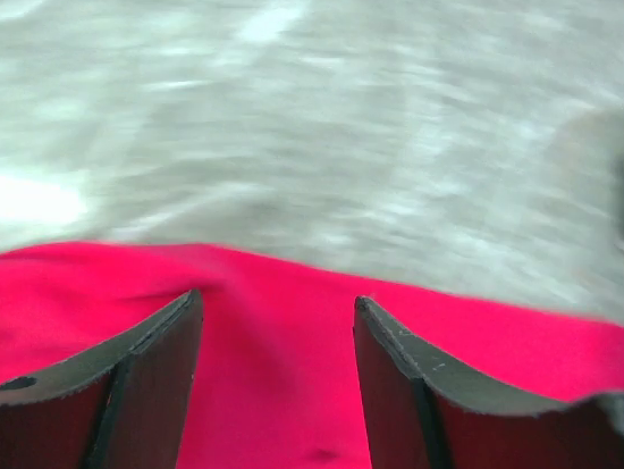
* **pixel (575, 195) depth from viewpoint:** 45 centimetres
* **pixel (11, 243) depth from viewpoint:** 22 centimetres
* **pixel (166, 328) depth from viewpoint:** 11 centimetres
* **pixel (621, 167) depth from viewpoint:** 49 centimetres
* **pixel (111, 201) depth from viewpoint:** 25 centimetres
